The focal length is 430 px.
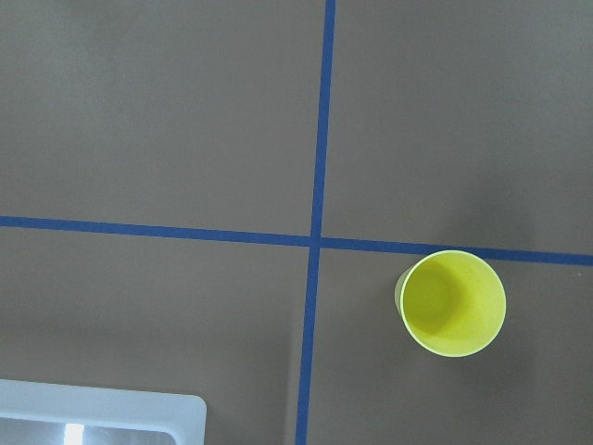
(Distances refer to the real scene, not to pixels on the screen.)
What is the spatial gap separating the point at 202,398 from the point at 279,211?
18.7 centimetres

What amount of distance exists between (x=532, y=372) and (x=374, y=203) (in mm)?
207

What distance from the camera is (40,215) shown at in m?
0.42

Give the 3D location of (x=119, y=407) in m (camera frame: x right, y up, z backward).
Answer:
(-0.141, -0.145, -0.343)

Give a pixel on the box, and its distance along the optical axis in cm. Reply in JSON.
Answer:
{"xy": [103, 417], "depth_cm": 30.9}

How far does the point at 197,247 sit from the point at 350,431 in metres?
0.22

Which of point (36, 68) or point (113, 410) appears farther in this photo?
point (36, 68)

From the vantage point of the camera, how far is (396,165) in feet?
1.34

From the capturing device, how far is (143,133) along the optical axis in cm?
42.4

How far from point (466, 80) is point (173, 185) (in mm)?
300

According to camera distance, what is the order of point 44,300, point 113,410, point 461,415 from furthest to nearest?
point 44,300 > point 461,415 > point 113,410

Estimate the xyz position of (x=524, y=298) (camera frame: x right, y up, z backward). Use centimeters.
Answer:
(20.8, -6.8, -39.4)

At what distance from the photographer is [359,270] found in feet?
1.32

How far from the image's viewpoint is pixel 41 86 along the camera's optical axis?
433mm

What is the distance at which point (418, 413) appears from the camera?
388 mm

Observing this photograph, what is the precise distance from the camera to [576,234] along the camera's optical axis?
39.6cm

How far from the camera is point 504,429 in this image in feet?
1.26
